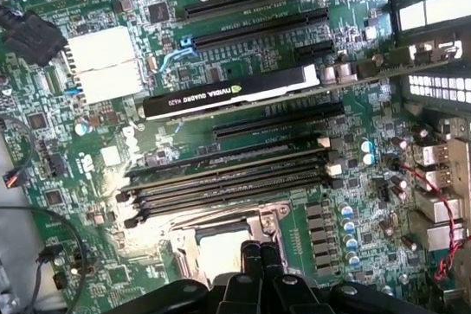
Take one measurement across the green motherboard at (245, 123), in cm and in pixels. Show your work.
Actual span ~ 26.6 cm
Edges: (36, 137), (403, 114)
Apparent span = sqrt((403 - 36)**2 + (137 - 114)**2) = 368 px
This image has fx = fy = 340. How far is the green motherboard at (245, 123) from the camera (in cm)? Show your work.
Depth = focal length * actual span / apparent span = 340 * 26.6 / 368 = 24.6 cm
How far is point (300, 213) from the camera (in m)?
0.257
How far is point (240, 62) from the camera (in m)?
0.233
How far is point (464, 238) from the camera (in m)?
0.219
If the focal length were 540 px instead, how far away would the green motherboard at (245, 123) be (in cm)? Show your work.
Depth = focal length * actual span / apparent span = 540 * 26.6 / 368 = 39.0 cm
